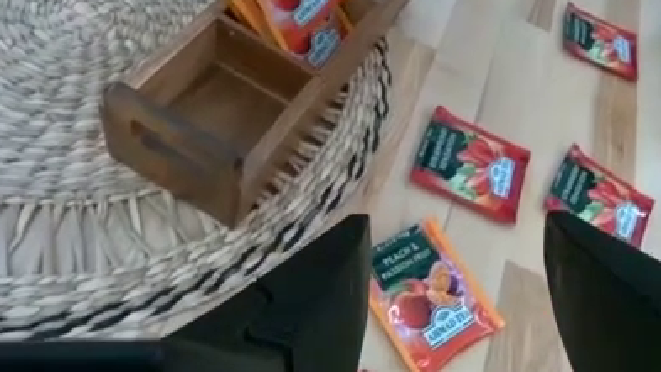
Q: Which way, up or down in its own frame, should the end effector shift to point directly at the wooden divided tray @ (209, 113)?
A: Down.
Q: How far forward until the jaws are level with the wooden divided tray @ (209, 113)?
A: Roughly 20.2 cm.
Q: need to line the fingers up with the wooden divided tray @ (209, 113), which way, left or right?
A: Left.
